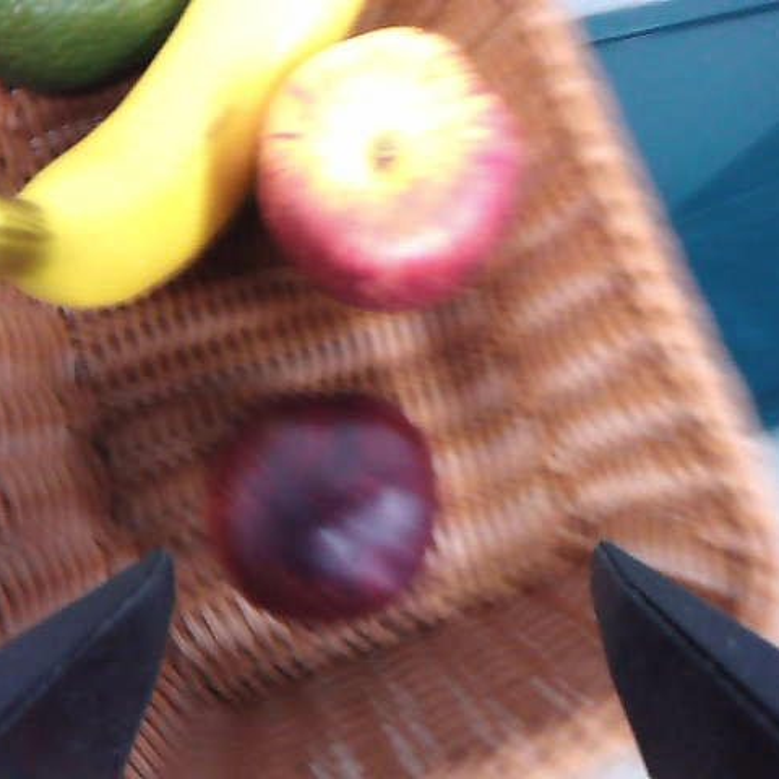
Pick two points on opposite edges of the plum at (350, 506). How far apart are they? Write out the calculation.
Actual size ≈ 5.6 cm
Edge pixels: (209, 523), (437, 496)
Apparent size = √((437 − 209)² + (523 − 496)²) = 230 px
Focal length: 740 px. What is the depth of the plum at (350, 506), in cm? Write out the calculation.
Distance = focal length × actual size ÷ apparent size = 740 × 5.6 ÷ 230 = 18.0 cm
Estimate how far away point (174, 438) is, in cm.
22.5
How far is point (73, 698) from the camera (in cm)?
9.1
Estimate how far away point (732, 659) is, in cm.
8.4
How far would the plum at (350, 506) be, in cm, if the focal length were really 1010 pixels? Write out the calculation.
Distance = focal length × actual size ÷ apparent size = 1010 × 5.6 ÷ 230 = 24.6 cm
